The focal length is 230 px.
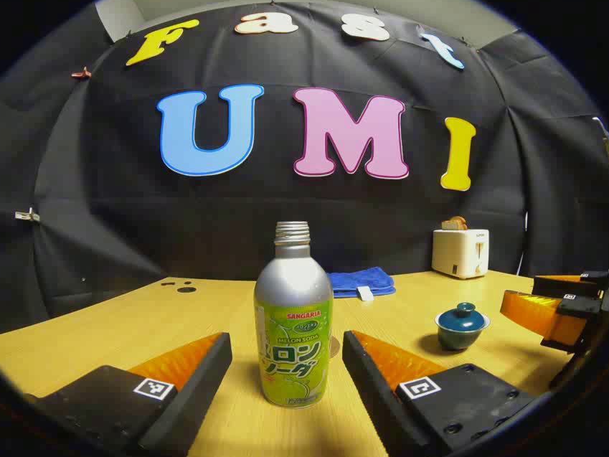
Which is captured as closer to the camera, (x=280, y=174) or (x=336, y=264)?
(x=280, y=174)

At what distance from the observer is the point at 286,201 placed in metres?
0.61

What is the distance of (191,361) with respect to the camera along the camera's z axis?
0.09 m

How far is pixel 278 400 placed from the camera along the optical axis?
0.15 metres

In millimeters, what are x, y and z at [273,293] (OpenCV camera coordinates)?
(-20, 49, 148)

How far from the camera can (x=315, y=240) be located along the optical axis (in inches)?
25.79

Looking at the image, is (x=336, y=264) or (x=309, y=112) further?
(x=336, y=264)

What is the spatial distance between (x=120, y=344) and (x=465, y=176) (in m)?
1.08

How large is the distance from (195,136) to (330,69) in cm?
46.7

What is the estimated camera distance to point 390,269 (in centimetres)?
71.2

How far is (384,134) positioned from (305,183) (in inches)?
11.48

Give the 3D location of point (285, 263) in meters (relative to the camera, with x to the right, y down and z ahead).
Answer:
(-0.013, 0.027, 0.158)

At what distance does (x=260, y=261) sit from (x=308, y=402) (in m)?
0.52

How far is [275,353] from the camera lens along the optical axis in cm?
14.8

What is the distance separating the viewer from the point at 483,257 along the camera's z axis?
57.0 cm

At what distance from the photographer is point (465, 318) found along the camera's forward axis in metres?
0.22

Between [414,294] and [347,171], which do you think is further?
[347,171]
